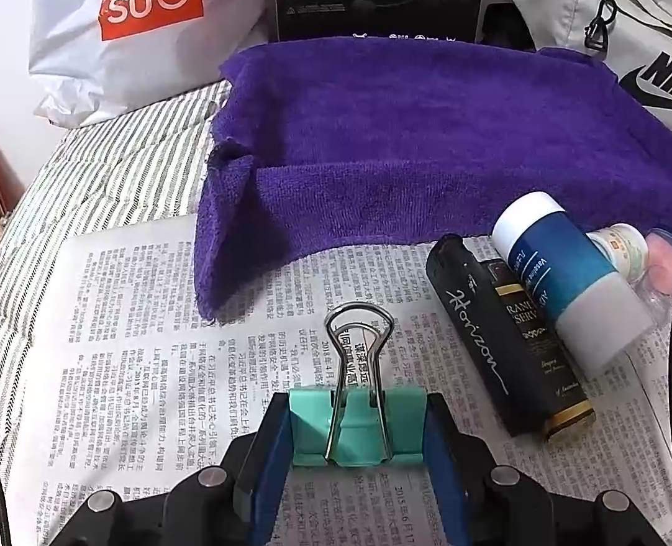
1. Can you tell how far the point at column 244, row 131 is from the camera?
approx. 183 mm
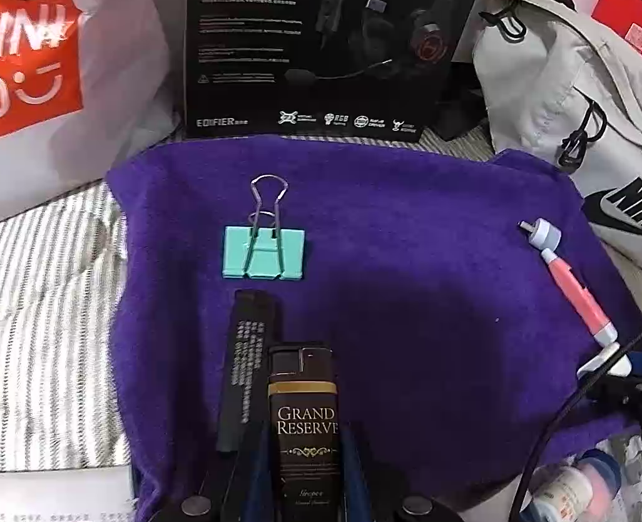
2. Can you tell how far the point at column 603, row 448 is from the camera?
approx. 180 mm
